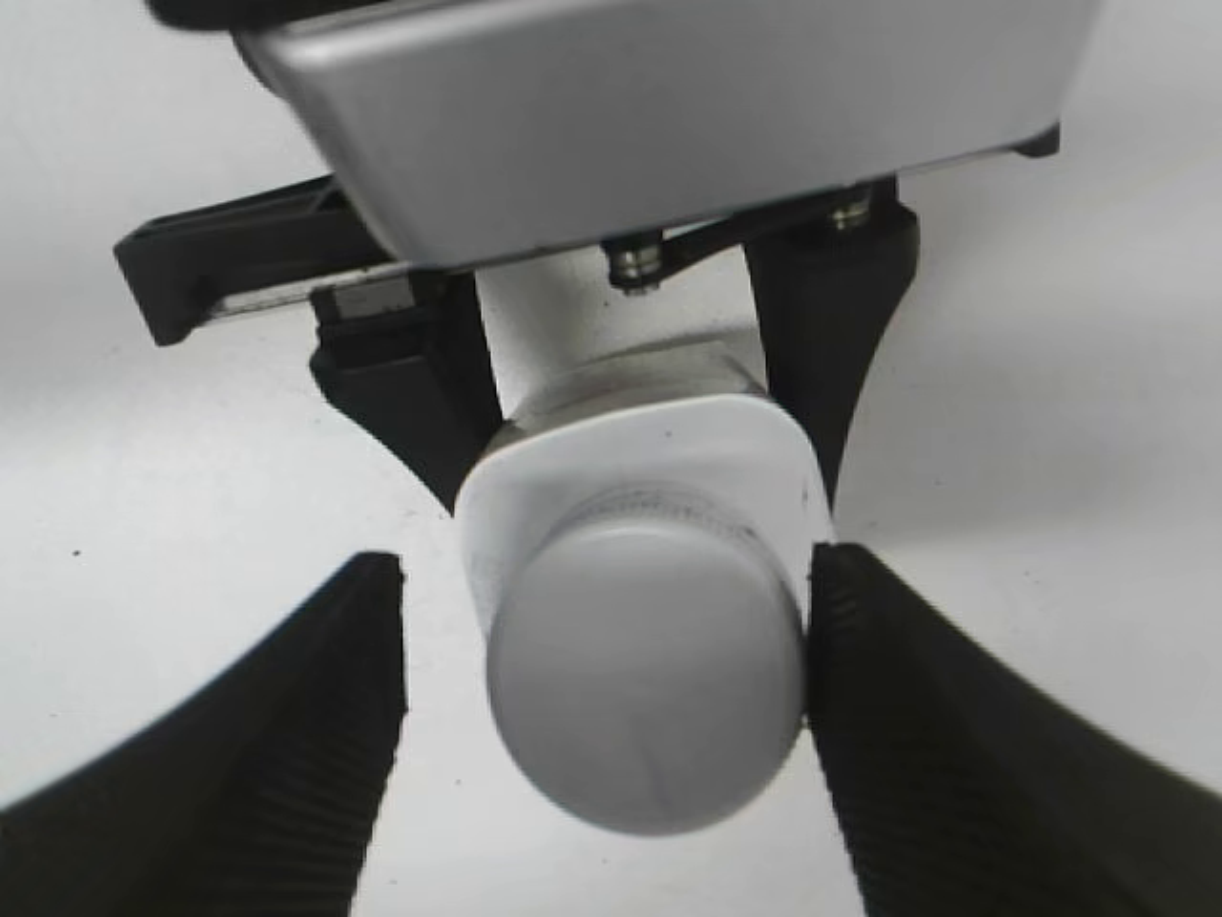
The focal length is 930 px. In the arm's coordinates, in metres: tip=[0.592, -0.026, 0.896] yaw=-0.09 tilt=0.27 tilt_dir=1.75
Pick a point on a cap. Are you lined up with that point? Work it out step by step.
Cap: at (638, 700)
Spot straight below the gripper: (606, 621)
Offset right in the image: about 0.004 m
Offset up in the image: about -0.007 m
Image right, in the arm's axes = (cos(yaw), sin(yaw)) = (cos(-0.09), sin(-0.09)) = (0.996, -0.090)
Image up, in the arm's axes = (-sin(yaw), cos(yaw)) = (0.090, 0.996)
Move = offset right * image right + offset up * image up = 0.004 * (0.996, -0.090) + (-0.007) * (0.090, 0.996) = (0.003, -0.007) m
Target = tip + move = (0.592, -0.026) + (0.003, -0.007) = (0.595, -0.033) m
Length of the move = sqrt(0.003^2 + (-0.007)^2) = 0.008 m
Lined up (within 0.02 m)? 0.008 < 0.02, so yes
